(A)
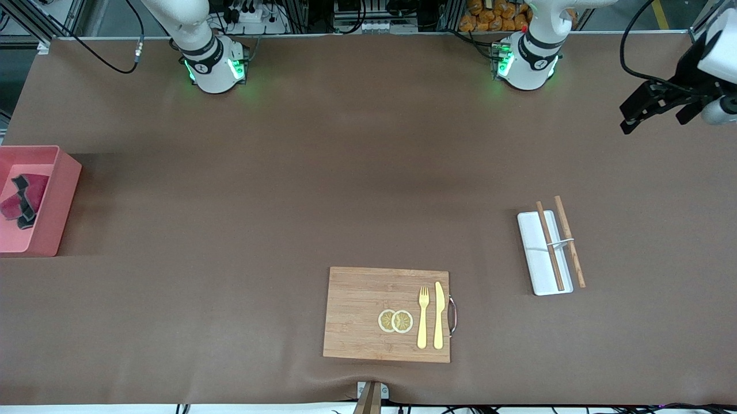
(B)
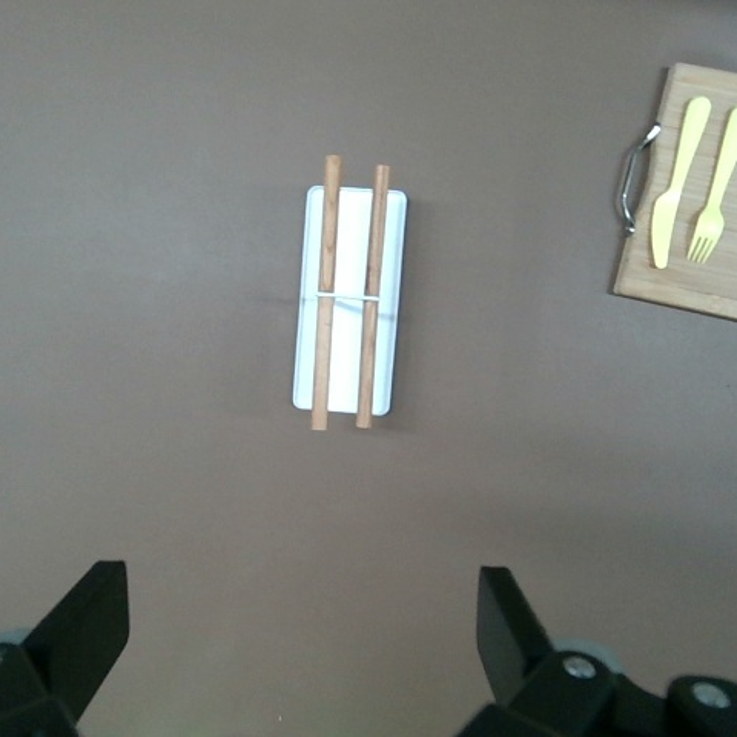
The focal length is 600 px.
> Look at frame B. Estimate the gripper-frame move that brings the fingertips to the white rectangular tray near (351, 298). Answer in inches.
0.7 inches to the right, 3.9 inches up and 16.0 inches forward to get there.
